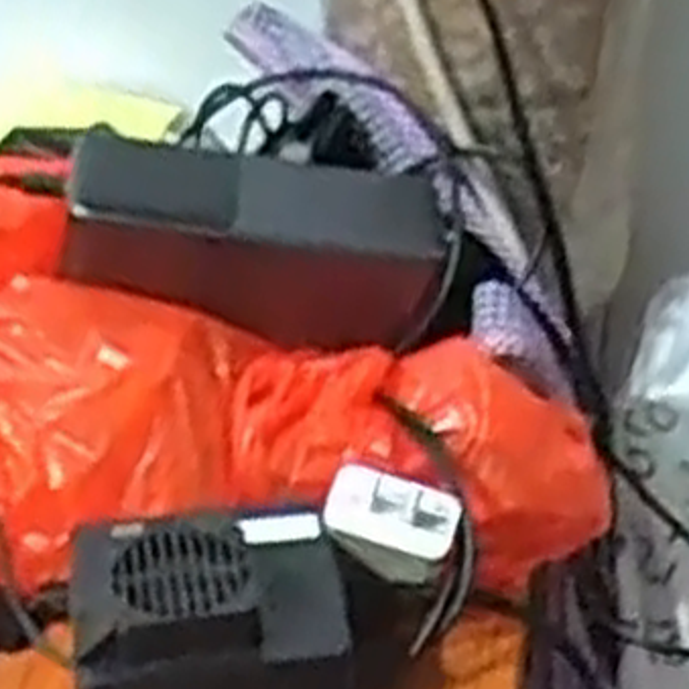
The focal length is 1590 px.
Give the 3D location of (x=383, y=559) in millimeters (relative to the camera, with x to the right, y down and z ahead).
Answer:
(11, 64, 475)

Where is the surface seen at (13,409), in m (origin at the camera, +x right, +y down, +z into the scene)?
(-0.105, 0.021, 0.500)

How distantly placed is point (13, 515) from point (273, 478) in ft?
0.272

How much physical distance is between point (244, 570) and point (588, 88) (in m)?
0.262

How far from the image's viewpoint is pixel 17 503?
480mm

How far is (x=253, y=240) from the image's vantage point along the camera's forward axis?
1.789 ft

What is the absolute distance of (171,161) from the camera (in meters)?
0.574

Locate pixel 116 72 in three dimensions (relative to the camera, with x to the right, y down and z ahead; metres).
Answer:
(-0.105, -0.125, 0.735)

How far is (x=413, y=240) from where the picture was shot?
0.551 meters

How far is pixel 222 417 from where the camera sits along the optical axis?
20.41 inches

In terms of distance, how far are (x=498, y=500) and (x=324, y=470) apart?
5.7 cm

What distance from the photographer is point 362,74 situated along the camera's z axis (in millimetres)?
606

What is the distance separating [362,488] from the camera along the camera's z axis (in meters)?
0.473

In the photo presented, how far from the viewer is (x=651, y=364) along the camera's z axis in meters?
0.654

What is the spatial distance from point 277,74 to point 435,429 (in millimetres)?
179

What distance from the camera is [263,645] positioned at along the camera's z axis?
42.9 centimetres

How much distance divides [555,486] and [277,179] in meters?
0.145
